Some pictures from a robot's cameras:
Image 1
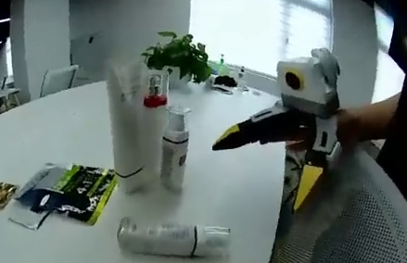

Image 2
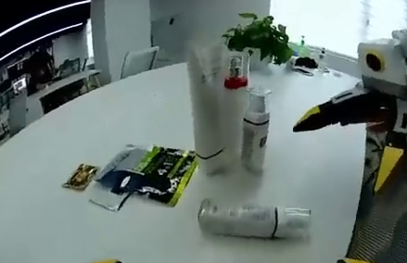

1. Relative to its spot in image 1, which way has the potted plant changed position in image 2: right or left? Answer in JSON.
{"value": "right"}
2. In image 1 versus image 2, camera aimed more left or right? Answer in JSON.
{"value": "right"}
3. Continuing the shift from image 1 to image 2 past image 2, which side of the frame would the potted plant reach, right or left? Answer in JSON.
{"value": "right"}
